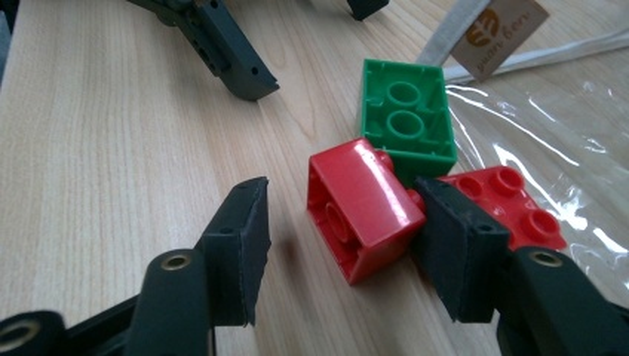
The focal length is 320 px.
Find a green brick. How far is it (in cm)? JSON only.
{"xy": [407, 120], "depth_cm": 10.1}
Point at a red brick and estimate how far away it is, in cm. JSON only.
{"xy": [364, 208], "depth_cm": 7.9}
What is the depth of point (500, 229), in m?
0.06
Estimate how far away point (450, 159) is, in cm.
9.0
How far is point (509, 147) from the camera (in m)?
0.14
